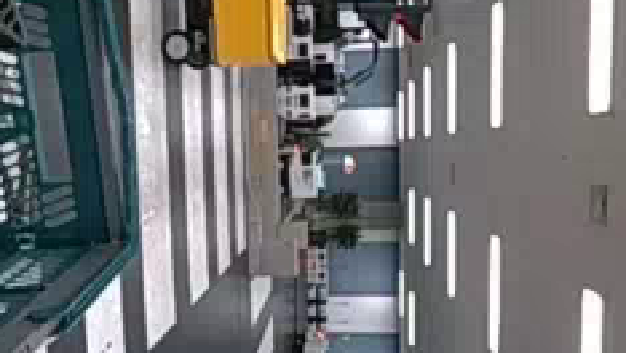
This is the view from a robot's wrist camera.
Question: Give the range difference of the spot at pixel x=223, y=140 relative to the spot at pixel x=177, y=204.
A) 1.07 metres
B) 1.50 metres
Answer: B

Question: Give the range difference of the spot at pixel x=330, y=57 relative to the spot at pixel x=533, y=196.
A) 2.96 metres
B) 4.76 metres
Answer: B

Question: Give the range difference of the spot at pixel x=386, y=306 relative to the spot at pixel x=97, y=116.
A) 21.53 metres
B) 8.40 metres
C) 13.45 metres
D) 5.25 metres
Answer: C

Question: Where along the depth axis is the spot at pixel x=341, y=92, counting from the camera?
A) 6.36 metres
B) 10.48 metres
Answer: B

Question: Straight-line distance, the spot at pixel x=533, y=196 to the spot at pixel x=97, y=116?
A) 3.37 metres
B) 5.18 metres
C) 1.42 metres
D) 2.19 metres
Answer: B

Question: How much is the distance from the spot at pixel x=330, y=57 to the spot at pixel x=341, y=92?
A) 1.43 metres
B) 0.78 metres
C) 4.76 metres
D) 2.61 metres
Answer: B

